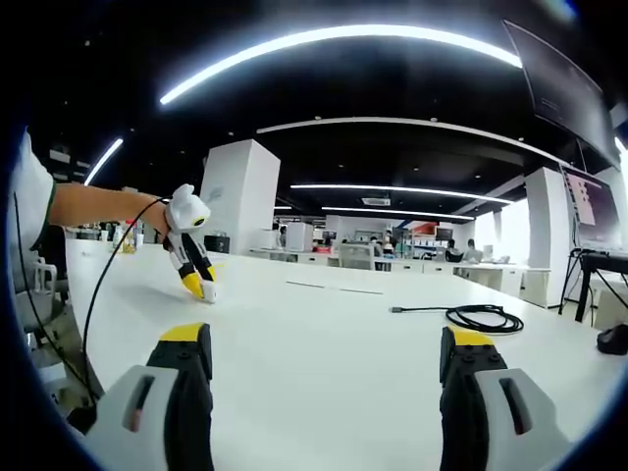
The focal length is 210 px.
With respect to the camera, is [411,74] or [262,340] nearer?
[262,340]

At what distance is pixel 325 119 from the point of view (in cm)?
254.7

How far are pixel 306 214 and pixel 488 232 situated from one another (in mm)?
5466

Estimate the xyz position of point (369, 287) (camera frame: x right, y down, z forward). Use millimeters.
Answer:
(142, 155, 642)

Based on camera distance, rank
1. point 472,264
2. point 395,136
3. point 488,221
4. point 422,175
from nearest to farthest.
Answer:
point 472,264, point 395,136, point 422,175, point 488,221

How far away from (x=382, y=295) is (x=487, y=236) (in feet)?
20.83

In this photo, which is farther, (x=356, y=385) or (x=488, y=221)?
(x=488, y=221)

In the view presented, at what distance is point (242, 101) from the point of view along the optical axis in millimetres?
2288

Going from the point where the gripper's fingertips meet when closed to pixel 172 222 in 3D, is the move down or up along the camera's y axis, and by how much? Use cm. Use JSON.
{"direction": "up", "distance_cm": 8.4}

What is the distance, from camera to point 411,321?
0.32m

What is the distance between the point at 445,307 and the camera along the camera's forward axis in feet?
1.21

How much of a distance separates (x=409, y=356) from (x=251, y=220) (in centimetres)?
330.6

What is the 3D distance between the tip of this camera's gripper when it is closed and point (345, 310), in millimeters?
271

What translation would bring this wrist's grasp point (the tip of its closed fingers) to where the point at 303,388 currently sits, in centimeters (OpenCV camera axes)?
(-3.0, 7.1, 1.4)

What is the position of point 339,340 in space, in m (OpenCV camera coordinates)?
(0.018, 0.133, 0.246)

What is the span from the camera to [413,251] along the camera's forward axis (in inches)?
209.90

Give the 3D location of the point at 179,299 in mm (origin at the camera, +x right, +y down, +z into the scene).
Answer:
(-274, 115, 305)

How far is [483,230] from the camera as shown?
203.42 inches

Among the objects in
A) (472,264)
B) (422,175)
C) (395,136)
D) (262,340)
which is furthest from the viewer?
(422,175)

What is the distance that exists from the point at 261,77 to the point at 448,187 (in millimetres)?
4739

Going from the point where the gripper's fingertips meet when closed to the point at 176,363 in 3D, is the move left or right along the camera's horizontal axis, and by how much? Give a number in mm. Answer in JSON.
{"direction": "left", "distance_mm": 74}

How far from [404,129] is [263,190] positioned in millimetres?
2587

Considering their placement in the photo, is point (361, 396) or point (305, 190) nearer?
point (361, 396)

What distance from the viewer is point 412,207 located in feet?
17.62

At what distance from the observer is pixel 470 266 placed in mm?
2358

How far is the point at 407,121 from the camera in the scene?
2.36m

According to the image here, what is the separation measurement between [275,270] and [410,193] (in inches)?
191.97
